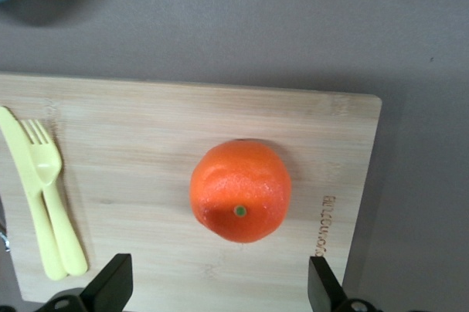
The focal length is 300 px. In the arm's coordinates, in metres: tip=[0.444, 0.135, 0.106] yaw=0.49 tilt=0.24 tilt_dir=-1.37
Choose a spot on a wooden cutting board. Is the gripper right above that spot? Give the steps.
Wooden cutting board: pixel (133, 138)
Where the gripper would land: (228, 229)
Offset right in the image ≈ -0.083 m
Offset up in the image ≈ 0.051 m
Image right, in the arm's axes = (cos(yaw), sin(yaw)) = (cos(0.49), sin(0.49)) = (0.882, 0.471)
Image up, in the arm's axes = (-sin(yaw), cos(yaw)) = (-0.471, 0.882)
Move = offset right × image right + offset up × image up = -0.083 × (0.882, 0.471) + 0.051 × (-0.471, 0.882) = (-0.097, 0.006) m
Goal = tip + move = (0.444, 0.135) + (-0.097, 0.006) = (0.347, 0.141) m
Length of the move = √((-0.097)² + 0.006²) = 0.097 m
Lined up (within 0.02 m)? 0.097 ≥ 0.02, so no
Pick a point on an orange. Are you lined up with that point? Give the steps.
Orange: pixel (241, 186)
Where the gripper would land: (228, 229)
Offset right in the image ≈ 0.009 m
Offset up in the image ≈ 0.032 m
Image right, in the arm's axes = (cos(yaw), sin(yaw)) = (cos(0.49), sin(0.49)) = (0.882, 0.471)
Image up, in the arm's axes = (-sin(yaw), cos(yaw)) = (-0.471, 0.882)
Move = offset right × image right + offset up × image up = 0.009 × (0.882, 0.471) + 0.032 × (-0.471, 0.882) = (-0.007, 0.032) m
Goal = tip + move = (0.444, 0.135) + (-0.007, 0.032) = (0.437, 0.167) m
Length of the move = √((-0.007)² + 0.032²) = 0.033 m
Lined up (within 0.02 m)? 0.033 ≥ 0.02, so no
